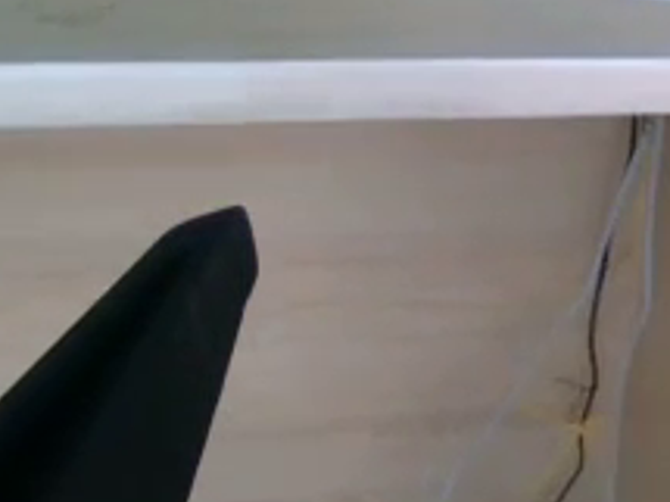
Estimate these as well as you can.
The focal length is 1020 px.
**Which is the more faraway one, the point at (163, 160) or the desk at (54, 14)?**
point at (163, 160)

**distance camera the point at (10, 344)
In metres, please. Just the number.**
0.984

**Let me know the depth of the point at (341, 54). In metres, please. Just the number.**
0.297

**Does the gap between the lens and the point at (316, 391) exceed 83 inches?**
No.

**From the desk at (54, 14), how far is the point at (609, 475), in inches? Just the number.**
34.9

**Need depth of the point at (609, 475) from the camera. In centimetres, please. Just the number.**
106.6

